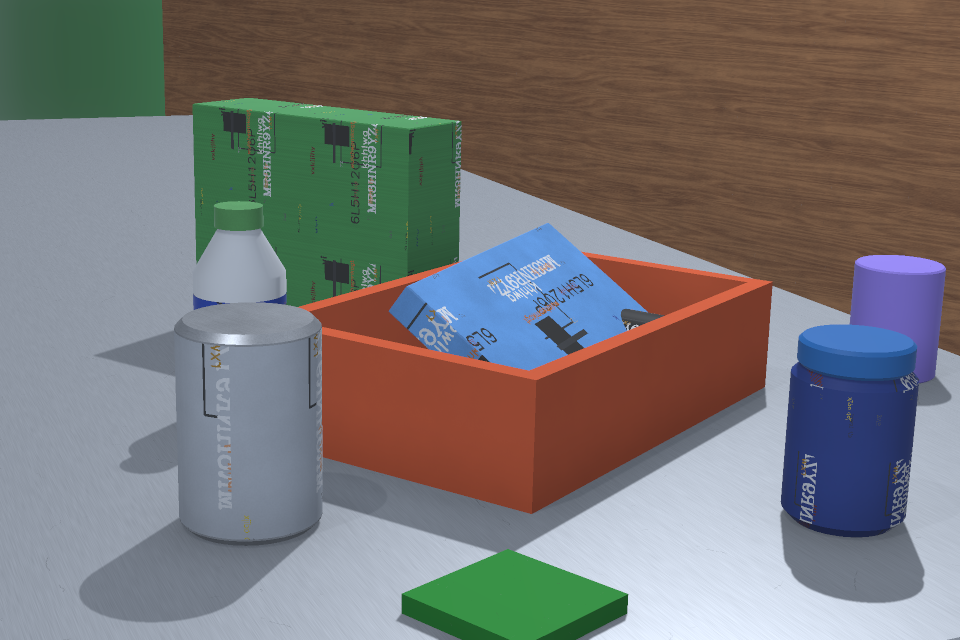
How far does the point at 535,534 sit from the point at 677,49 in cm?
403.4

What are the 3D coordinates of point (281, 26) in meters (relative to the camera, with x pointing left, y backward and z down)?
(0.752, -5.767, -1.113)

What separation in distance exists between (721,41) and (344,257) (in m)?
3.66

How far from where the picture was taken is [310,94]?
573.2 cm

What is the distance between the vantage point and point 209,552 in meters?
0.76

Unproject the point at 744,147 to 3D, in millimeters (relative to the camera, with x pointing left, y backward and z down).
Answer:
(-796, -4580, -519)

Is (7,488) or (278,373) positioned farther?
(7,488)

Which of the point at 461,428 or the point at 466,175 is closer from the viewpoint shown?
the point at 461,428

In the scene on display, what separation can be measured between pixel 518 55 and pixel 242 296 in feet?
13.93

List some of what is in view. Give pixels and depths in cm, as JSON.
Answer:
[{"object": "tile", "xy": [514, 601], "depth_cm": 68.7}, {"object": "box", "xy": [332, 189], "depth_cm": 108.4}]

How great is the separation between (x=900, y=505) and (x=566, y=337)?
245mm

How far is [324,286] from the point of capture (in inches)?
43.55

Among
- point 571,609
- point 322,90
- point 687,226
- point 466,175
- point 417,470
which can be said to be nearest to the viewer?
point 571,609

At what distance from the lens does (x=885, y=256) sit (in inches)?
43.39

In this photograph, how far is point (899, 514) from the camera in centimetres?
79.7

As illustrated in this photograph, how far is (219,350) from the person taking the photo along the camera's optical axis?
2.419 ft

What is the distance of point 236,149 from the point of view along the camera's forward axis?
1.13 meters

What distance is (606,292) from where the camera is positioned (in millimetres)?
1038
